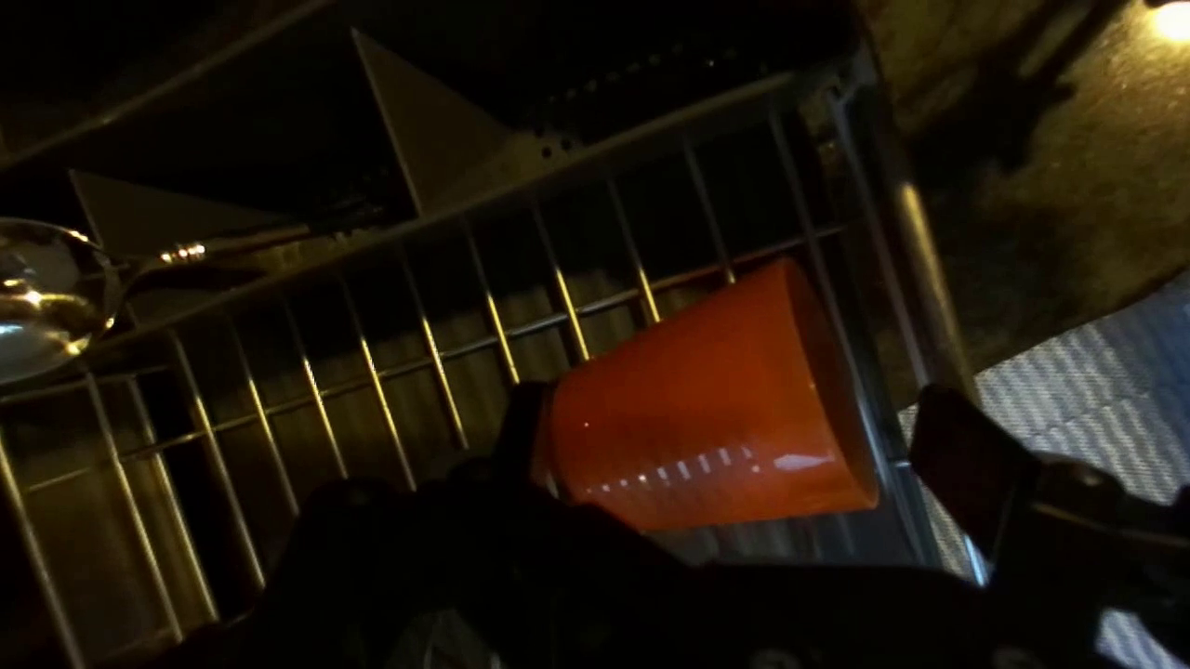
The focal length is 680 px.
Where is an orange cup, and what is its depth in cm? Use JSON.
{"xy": [704, 435], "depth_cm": 18.6}
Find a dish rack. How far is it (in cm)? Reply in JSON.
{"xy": [323, 374], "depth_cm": 29.3}
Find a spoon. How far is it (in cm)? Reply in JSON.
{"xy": [68, 284], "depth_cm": 17.1}
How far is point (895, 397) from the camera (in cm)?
25.0
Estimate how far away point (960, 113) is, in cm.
26.6
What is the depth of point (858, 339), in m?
0.244
